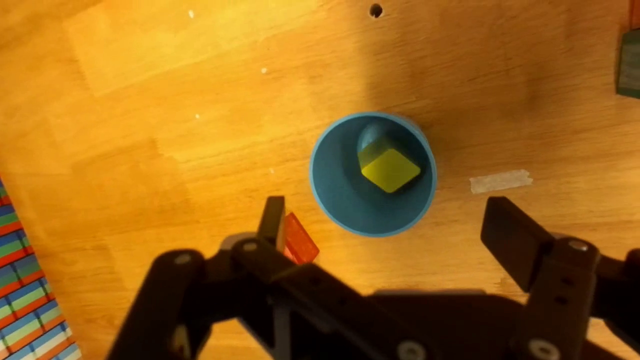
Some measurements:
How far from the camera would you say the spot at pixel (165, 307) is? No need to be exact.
Approximately 87 mm
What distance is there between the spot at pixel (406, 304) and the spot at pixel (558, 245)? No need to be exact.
Approximately 61 mm
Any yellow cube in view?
Yes
